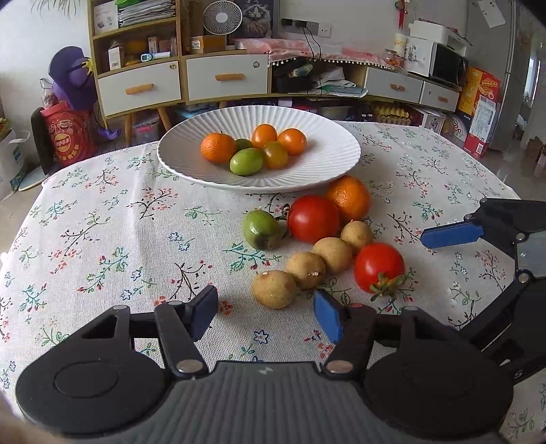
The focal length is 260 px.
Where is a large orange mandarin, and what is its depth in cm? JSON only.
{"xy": [347, 198], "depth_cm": 19.4}
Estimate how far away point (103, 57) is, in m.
0.712
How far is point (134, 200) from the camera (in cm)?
23.0
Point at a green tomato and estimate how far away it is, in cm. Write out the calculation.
Position in the image: (262, 230)
Edge pixels: (244, 216), (278, 245)
Size in pixels = sqrt((278 - 244)^2 + (245 - 216)^2) = 45 px
Actual size ≈ 3.3 cm
Depth = focal length * actual size / size in pixels = 260 * 3.3 / 45 = 19.1 cm
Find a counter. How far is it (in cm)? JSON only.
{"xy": [102, 219], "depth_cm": 21.3}
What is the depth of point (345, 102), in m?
1.188
